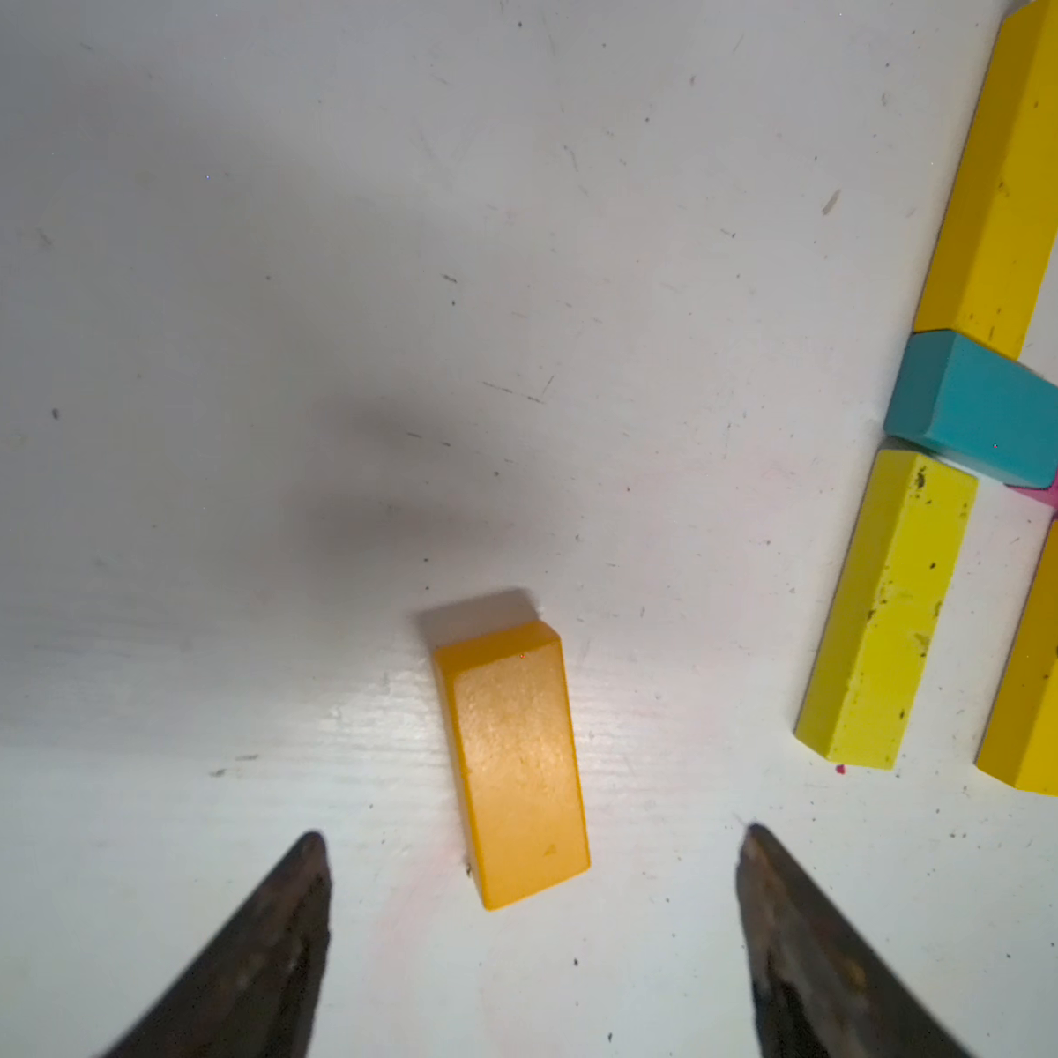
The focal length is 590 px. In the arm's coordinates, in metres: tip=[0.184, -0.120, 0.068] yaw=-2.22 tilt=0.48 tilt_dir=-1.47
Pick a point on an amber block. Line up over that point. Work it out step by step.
Amber block: at (515, 761)
Where the gripper would land: (460, 726)
Error right in the picture: about 0.013 m
Error up in the picture: about -0.010 m
Picture right, in the arm's axes = (cos(yaw), sin(yaw)) = (cos(-2.22), sin(-2.22)) = (-0.605, -0.797)
Picture up, in the arm's axes = (-sin(yaw), cos(yaw)) = (0.797, -0.605)
Move = error right * picture right + error up * picture up = 0.013 * (-0.605, -0.797) + (-0.010) * (0.797, -0.605) = (-0.016, -0.004) m
Goal = tip + move = (0.184, -0.120) + (-0.016, -0.004) = (0.168, -0.124) m
Distance to move = sqrt((-0.016)^2 + (-0.004)^2) = 0.016 m
Already lined up (within 0.02 m)? 0.016 < 0.02, so yes
